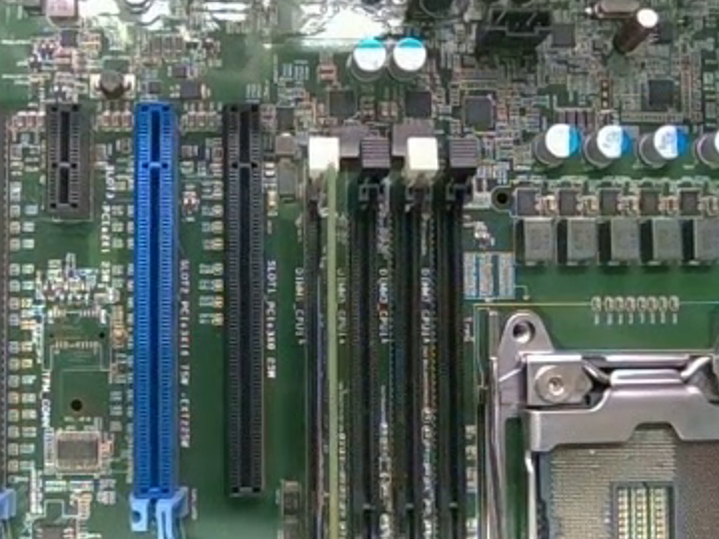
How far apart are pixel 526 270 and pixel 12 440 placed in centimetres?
13.0

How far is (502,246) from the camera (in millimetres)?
196

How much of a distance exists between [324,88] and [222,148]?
2.9 centimetres

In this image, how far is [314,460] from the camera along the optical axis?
186 mm

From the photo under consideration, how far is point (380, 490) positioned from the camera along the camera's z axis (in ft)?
0.612

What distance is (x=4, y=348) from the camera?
0.590ft

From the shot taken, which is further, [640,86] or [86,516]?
[640,86]

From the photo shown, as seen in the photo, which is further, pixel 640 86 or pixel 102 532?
pixel 640 86

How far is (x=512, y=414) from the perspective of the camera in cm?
19.1

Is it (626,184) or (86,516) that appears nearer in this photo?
(86,516)

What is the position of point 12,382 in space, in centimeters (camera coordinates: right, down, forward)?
(-8.2, 2.7, 17.9)

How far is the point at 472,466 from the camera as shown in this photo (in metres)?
0.190

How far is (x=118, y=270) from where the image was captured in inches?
7.26

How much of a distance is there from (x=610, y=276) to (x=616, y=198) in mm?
19

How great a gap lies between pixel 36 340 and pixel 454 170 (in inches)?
4.14

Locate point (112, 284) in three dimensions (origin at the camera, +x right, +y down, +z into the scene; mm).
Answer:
(-59, 4, 184)

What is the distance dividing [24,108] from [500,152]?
0.116 m

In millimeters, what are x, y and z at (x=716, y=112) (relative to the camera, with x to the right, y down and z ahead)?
(89, -39, 205)

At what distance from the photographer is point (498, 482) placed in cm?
18.8

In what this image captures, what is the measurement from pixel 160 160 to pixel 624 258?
0.368 feet

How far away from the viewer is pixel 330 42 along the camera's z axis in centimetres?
19.5
